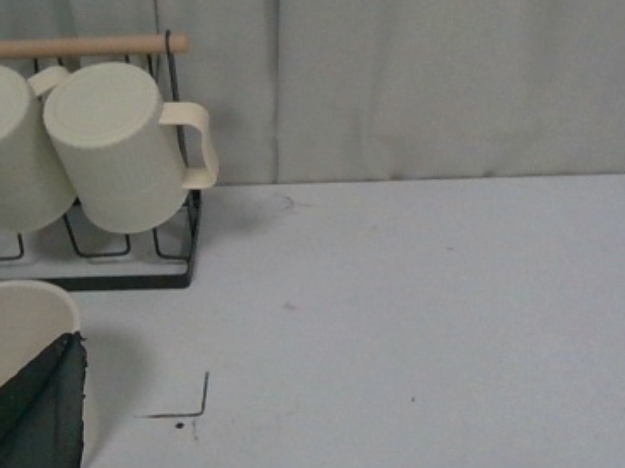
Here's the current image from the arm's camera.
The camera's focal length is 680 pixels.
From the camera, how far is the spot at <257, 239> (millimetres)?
571 mm
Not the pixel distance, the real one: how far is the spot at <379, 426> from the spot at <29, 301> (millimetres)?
217 mm
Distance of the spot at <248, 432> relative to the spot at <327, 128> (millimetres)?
287 mm
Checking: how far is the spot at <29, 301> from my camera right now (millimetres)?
385 mm
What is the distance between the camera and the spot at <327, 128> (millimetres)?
599 mm
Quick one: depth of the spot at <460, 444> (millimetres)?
407 mm
